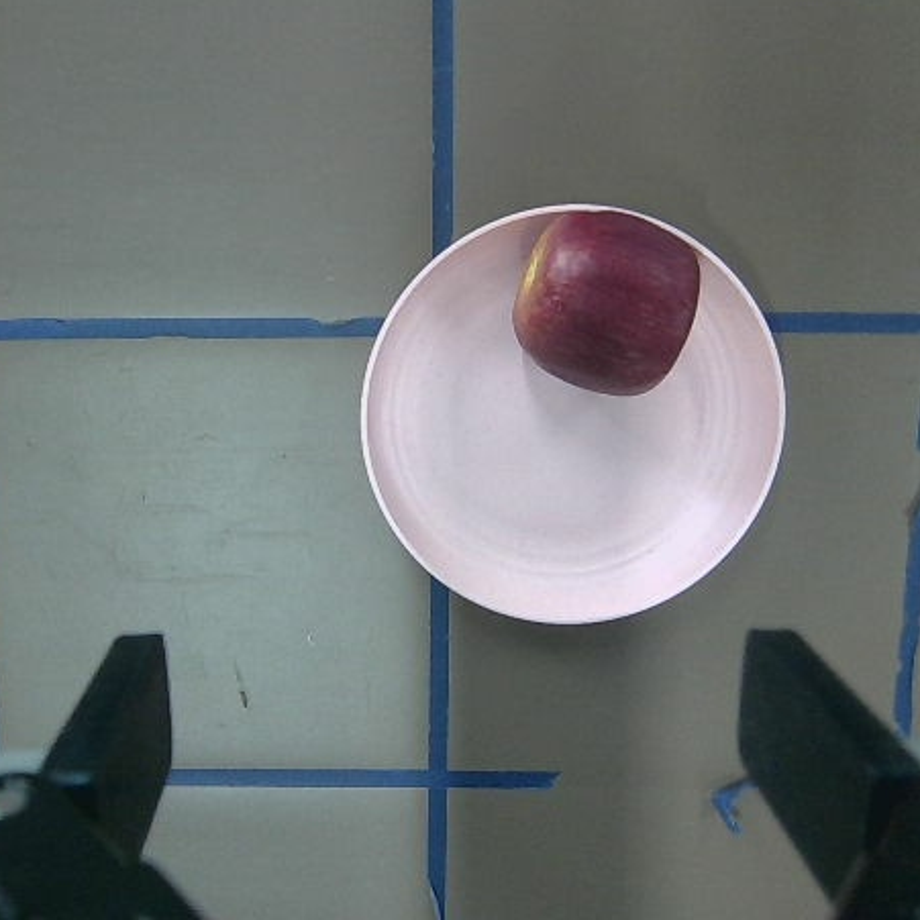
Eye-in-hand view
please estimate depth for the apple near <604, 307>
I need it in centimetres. 38.6 centimetres
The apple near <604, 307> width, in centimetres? 7.3 centimetres
